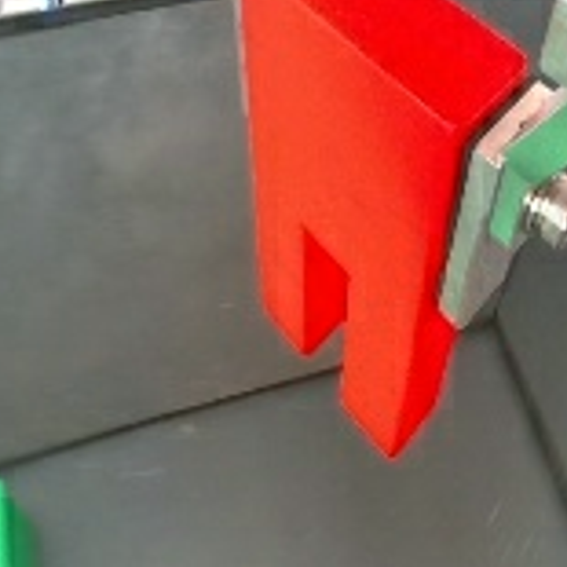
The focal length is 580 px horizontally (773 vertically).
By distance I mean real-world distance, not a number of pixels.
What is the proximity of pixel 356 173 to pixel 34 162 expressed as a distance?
313 millimetres

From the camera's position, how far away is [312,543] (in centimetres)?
37.2

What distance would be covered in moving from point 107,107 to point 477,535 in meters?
0.33

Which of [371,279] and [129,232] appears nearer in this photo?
[371,279]

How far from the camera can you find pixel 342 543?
371mm

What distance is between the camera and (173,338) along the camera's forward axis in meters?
0.41

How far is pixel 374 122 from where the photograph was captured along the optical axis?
12.3 centimetres

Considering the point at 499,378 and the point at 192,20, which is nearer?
the point at 192,20

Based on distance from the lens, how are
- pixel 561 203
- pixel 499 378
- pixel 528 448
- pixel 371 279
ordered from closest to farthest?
pixel 561 203, pixel 371 279, pixel 528 448, pixel 499 378

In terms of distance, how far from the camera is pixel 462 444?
40.0 cm

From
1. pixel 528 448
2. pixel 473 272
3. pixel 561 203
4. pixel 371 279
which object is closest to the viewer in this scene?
pixel 561 203

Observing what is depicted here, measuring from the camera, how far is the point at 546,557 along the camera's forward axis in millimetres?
357

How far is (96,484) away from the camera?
1.318ft

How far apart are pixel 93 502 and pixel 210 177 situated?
0.605 ft

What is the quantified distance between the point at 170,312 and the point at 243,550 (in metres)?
0.13

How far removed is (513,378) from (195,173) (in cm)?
26.2

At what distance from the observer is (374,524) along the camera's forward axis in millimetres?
376

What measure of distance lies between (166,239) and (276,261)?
22.9 centimetres

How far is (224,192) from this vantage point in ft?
1.33

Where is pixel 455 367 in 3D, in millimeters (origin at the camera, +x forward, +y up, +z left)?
(431, -49, -132)

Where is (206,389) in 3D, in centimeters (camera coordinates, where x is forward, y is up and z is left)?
(41.8, -5.8, 5.5)

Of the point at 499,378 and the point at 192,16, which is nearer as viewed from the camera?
the point at 192,16

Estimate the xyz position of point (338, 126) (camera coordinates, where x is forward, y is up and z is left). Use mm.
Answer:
(134, 27, -13)
